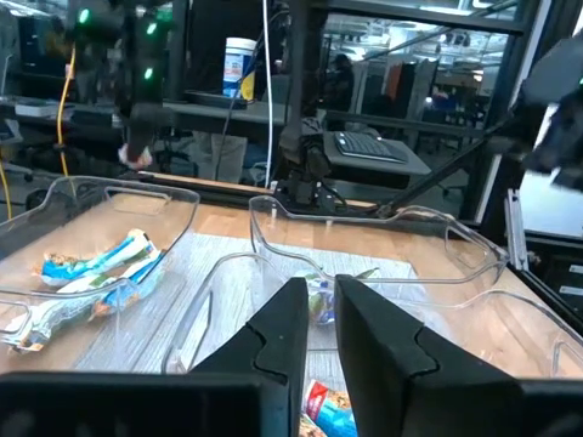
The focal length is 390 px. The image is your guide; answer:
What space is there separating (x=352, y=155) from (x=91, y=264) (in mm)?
774

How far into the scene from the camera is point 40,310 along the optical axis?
0.322 metres

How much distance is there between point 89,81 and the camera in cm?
52.6

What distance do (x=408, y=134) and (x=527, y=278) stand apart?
2.916 metres

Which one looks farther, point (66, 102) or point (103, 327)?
point (66, 102)

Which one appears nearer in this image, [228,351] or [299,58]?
[228,351]

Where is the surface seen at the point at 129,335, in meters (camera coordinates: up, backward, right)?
(-0.111, -0.363, -0.154)

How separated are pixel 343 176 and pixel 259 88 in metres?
0.520

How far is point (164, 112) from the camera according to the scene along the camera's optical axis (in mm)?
535

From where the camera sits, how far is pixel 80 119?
185.0 centimetres

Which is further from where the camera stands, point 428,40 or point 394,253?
point 428,40

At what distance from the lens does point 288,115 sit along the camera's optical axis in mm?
722

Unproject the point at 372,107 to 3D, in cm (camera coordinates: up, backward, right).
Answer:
(93.3, -334.4, 67.3)

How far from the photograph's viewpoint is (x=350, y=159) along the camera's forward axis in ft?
3.418

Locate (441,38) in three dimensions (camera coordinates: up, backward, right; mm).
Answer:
(1431, -3174, 1186)

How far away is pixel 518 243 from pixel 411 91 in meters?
2.912

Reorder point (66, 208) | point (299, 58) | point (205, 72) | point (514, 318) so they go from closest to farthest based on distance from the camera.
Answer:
point (514, 318) → point (66, 208) → point (299, 58) → point (205, 72)

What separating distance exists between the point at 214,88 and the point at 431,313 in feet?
3.598

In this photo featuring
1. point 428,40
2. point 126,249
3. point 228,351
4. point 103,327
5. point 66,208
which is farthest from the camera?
point 428,40

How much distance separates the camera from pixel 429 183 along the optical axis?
74.5 centimetres

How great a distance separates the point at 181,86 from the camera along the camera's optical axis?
113.1cm

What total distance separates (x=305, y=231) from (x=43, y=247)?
0.404 m

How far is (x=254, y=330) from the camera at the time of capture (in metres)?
0.071
